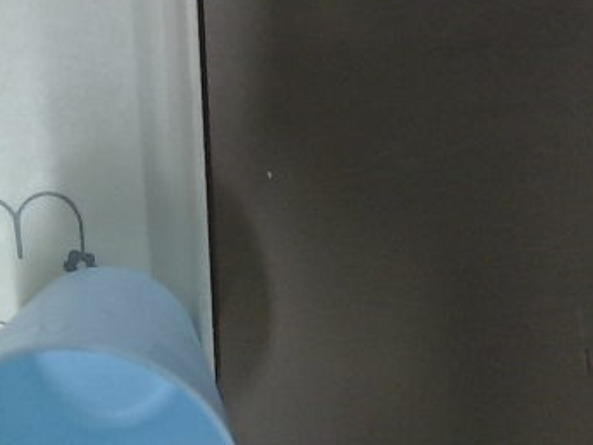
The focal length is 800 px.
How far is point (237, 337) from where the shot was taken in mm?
262

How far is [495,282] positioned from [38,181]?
0.149 metres

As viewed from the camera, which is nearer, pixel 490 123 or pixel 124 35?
pixel 124 35

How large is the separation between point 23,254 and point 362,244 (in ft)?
0.352

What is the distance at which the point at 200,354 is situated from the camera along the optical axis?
0.224 metres

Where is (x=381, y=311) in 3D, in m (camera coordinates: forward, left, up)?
(0.266, -0.027, -0.029)

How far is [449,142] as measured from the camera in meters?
0.253

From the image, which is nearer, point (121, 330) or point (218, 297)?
point (121, 330)

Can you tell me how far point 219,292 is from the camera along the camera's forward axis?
0.257 meters

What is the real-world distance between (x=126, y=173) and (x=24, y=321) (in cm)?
6.0

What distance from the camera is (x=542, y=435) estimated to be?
0.937 feet

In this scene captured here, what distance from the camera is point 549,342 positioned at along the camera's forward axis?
10.88 inches

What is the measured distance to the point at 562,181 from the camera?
10.30 inches

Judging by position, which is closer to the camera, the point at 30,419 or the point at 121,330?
the point at 121,330

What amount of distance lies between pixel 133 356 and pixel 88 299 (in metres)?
0.046

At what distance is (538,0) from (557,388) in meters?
0.128

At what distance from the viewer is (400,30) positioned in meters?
0.242

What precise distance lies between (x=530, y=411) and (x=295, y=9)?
0.156 metres

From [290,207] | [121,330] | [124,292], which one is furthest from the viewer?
[290,207]

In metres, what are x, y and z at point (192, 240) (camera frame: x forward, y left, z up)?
(0.248, 0.033, -0.006)

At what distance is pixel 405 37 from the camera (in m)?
0.243

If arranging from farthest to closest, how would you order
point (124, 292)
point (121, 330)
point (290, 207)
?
point (290, 207), point (124, 292), point (121, 330)

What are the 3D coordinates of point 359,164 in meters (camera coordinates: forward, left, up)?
(0.252, -0.019, 0.018)
